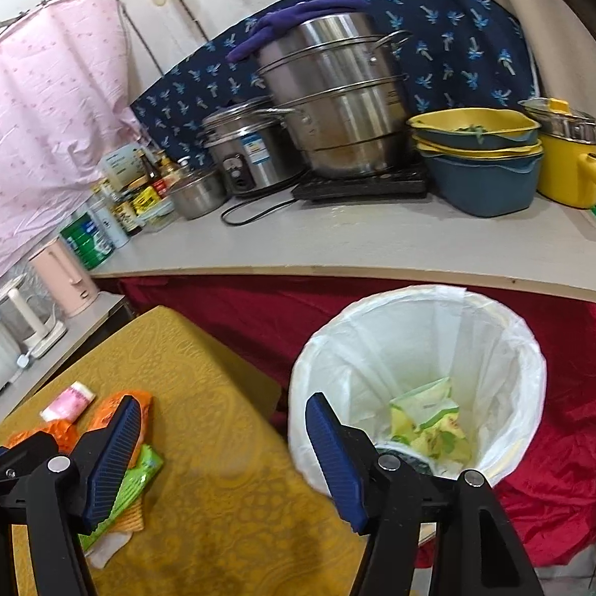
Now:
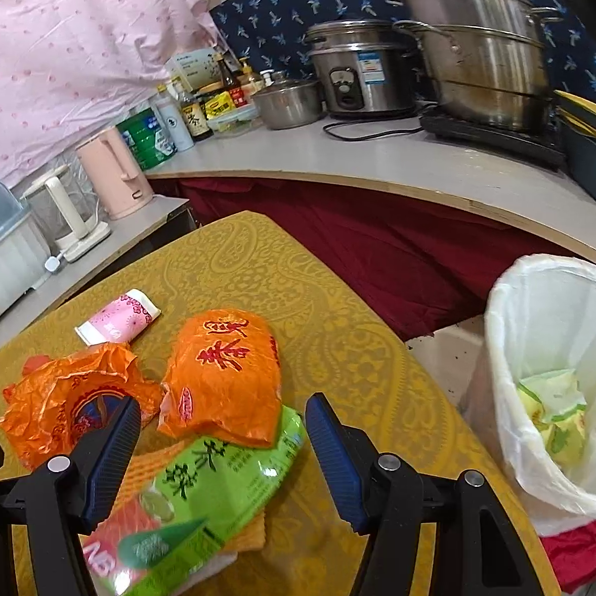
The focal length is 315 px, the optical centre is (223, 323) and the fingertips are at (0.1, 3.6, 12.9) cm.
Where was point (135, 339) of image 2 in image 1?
[80, 417]
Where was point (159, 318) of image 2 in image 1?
[95, 400]
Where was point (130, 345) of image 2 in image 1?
[77, 421]
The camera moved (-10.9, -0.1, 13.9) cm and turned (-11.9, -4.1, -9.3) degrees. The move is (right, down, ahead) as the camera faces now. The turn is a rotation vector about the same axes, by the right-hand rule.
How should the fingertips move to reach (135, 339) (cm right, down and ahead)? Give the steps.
In image 1: (80, 417)
Lens distortion: too large to triangulate
Depth by eye ≈ 34.1 cm
Right of the camera ≈ -9.8 cm
Down from the camera ≈ 1.8 cm
From the fingertips = (right, down, depth) − fingertips = (-9.8, 1.8, 34.1) − (0.1, 3.6, 12.9) = (-9.9, -1.8, 21.2) cm
Would the fingertips close on that exact spot? no
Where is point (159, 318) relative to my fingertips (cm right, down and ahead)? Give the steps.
In image 1: (95, 400)
Lens distortion: too large to triangulate
Depth by eye ≈ 35.3 cm
Right of the camera = (x − centre x) × depth / focal length = (159 − 223) × 35.3 / 315 = -7.2 cm
Down from the camera = (y − centre y) × depth / focal length = (318 − 323) × 35.3 / 315 = -0.6 cm
From the fingertips = (right, down, depth) − fingertips = (-7.2, -0.6, 35.3) − (0.1, 3.6, 12.9) = (-7.3, -4.2, 22.4) cm
Would the fingertips close on that exact spot? no
